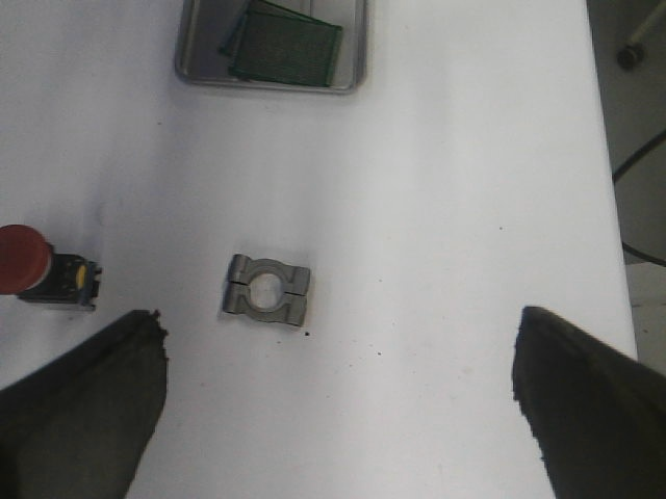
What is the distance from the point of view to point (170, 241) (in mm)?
351

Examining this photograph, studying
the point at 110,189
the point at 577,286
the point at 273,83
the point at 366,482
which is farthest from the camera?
the point at 273,83

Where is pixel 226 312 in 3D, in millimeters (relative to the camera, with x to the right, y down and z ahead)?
(-69, 55, 328)

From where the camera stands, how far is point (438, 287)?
34.1cm

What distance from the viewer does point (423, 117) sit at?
1.262 ft

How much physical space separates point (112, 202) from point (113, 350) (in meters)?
0.304

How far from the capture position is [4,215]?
14.04 inches

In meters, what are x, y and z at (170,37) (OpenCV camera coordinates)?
(-0.130, -0.150, 0.409)

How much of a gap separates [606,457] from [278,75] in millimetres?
361

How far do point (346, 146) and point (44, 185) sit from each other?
0.217 meters

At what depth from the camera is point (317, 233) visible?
0.354 meters

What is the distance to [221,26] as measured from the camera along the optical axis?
0.409 meters

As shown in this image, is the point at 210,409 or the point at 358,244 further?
the point at 358,244

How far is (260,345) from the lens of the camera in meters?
0.328

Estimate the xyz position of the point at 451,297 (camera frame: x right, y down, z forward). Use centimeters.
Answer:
(7.8, 4.7, 33.9)

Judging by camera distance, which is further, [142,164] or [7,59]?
[7,59]

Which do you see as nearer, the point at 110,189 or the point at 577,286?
the point at 577,286

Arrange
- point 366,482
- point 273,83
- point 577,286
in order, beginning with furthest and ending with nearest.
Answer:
point 273,83 > point 577,286 > point 366,482

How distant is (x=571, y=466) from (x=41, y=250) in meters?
0.271

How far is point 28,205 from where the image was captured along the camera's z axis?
35.9cm

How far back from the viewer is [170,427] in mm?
311

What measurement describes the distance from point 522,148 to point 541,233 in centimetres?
6.6

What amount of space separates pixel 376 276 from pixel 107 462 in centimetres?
27.0
